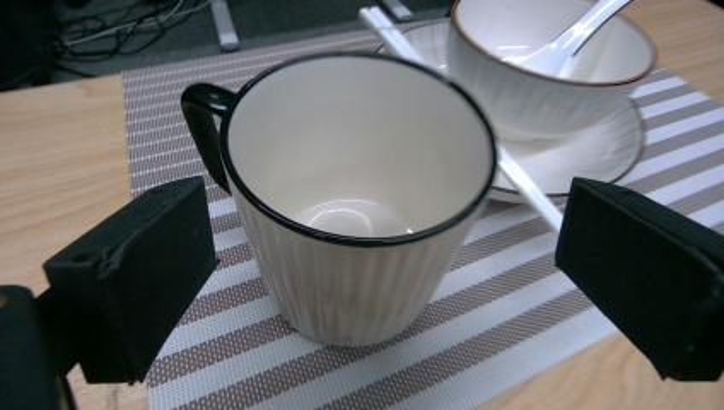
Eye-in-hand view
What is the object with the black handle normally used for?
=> Drinking hot beverages
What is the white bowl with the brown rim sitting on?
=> A white plate
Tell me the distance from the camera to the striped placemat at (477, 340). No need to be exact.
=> roughly 18 cm
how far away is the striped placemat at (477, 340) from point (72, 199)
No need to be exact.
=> roughly 24 cm
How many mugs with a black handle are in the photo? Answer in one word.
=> One
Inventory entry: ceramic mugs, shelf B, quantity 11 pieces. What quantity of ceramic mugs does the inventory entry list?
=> The entry lists 11 pieces.
